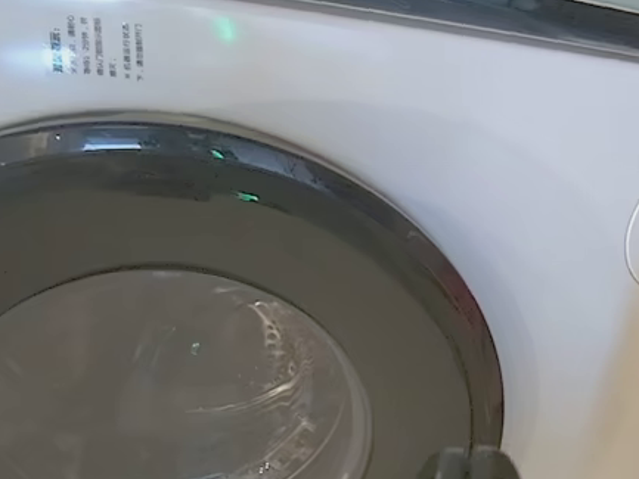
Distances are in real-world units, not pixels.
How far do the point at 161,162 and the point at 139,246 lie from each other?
0.195 feet

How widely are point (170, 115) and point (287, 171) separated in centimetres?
7.4

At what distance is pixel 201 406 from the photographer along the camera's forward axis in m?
0.56

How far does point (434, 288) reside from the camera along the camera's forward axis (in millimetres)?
478

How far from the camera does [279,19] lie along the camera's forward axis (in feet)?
1.46

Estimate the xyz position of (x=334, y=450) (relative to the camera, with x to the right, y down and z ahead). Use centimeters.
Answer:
(1.0, 16.8, 57.3)

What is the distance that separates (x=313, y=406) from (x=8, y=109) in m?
0.28

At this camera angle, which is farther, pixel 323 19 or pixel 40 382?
pixel 40 382

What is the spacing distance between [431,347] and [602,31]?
252mm

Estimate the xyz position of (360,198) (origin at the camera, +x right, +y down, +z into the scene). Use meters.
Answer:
(0.025, -0.024, 0.444)

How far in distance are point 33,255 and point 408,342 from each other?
0.23 m

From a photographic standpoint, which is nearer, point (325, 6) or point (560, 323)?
point (325, 6)

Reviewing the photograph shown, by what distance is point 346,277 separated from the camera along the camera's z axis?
0.47m

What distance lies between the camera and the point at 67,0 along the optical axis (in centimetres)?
43.1

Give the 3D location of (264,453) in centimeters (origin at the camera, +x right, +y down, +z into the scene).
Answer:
(-4.5, 17.1, 58.2)

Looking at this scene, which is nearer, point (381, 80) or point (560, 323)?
point (381, 80)

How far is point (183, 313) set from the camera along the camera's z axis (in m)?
0.51

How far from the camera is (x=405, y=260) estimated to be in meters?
0.47

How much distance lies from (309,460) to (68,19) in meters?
0.35

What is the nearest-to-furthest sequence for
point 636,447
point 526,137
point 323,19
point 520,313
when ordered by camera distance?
point 323,19, point 526,137, point 520,313, point 636,447

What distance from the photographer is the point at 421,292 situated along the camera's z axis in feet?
1.57

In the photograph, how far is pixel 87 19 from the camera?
0.43m

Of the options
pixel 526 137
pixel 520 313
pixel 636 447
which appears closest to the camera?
pixel 526 137
